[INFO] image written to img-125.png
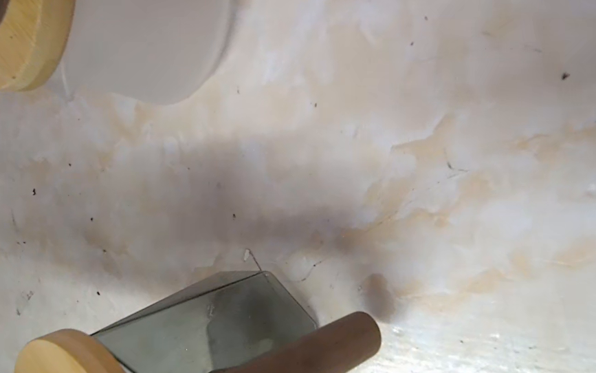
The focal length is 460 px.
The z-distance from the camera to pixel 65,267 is 382mm.
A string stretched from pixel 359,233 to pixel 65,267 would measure 282mm.
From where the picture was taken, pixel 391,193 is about 201mm away.
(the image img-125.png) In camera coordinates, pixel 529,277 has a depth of 170mm.
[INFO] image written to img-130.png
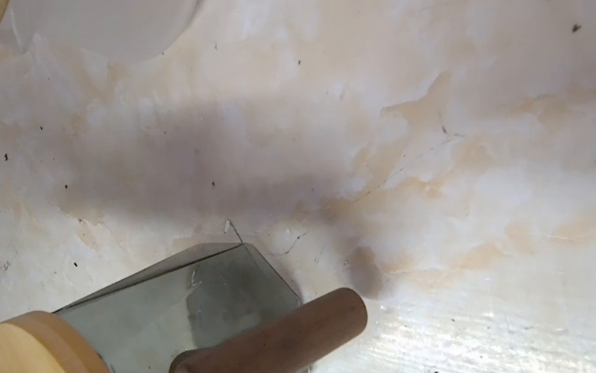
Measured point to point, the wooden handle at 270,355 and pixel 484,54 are 116mm apart.
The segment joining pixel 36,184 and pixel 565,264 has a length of 353mm.
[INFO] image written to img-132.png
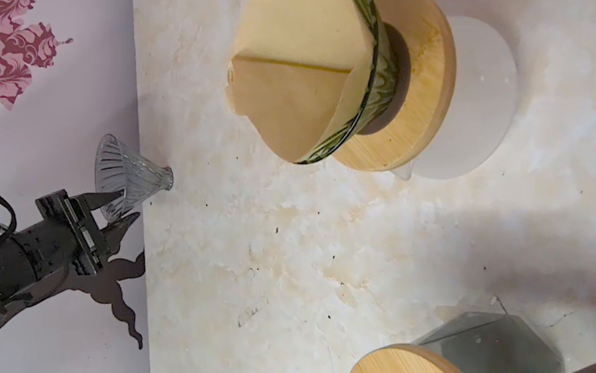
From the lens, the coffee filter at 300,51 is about 274mm away.
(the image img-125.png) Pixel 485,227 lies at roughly 178mm from the camera.
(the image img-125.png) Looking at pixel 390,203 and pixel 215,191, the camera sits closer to pixel 390,203.
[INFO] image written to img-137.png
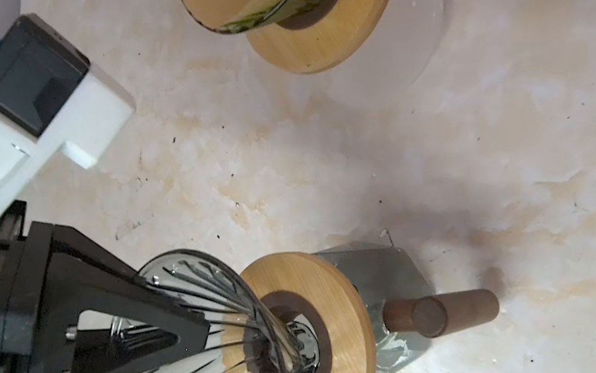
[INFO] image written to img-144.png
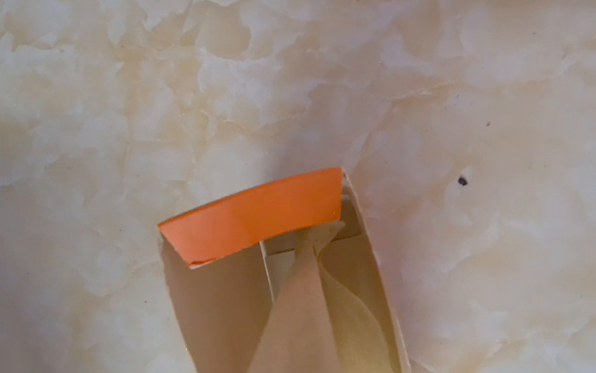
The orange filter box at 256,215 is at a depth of 124mm.
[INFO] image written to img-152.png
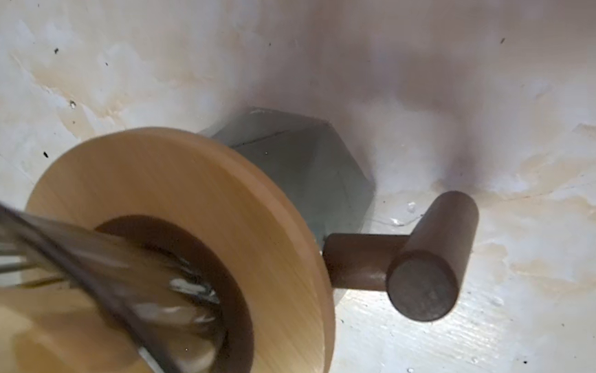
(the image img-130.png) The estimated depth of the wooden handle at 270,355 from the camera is 143mm.
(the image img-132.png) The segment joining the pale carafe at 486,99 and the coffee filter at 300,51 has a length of 115mm.
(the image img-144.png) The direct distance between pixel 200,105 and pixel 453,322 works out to 165mm.
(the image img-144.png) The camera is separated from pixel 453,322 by 219mm.
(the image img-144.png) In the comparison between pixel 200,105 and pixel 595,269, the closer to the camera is pixel 595,269.
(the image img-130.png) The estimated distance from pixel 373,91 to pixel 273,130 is 52mm.
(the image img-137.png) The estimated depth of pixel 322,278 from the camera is 239mm.
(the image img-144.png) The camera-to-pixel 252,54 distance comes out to 244mm.
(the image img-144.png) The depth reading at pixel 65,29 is 266mm.
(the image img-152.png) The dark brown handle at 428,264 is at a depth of 117mm.
